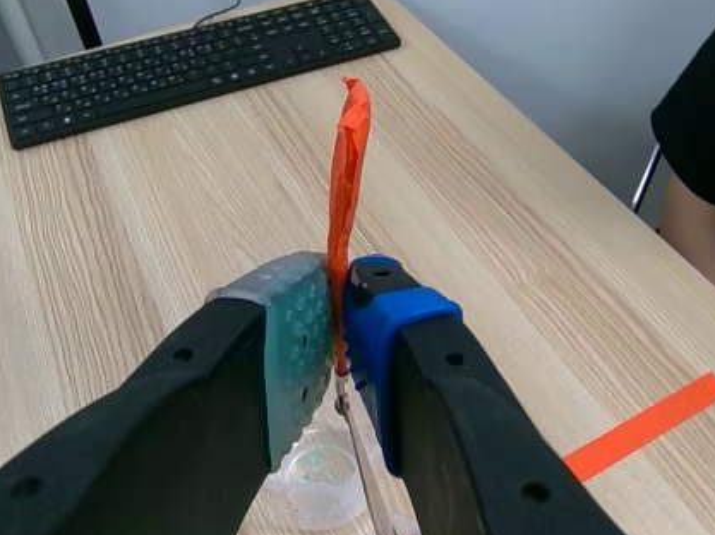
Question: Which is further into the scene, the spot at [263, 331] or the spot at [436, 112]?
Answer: The spot at [436, 112].

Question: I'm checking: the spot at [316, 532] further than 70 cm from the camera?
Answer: No.

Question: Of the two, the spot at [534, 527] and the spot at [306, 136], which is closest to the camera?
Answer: The spot at [534, 527].

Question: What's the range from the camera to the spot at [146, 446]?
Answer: Approx. 7.4 cm.

